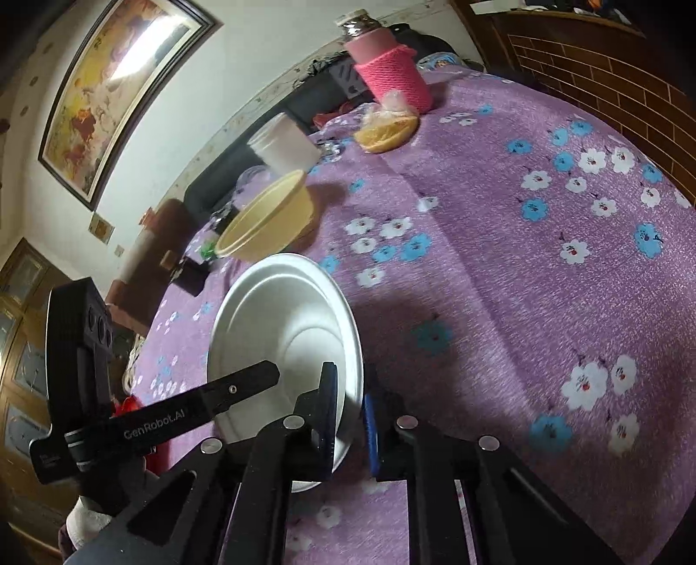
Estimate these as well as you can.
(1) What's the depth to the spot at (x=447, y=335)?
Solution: About 5.6 inches.
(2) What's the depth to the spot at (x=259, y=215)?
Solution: About 13.8 inches.
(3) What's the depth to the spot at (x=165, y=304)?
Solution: About 21.7 inches.
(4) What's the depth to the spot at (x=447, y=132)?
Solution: About 9.1 inches.
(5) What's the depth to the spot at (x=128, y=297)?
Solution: About 44.2 inches.
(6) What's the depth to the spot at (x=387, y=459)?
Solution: About 2.6 inches.
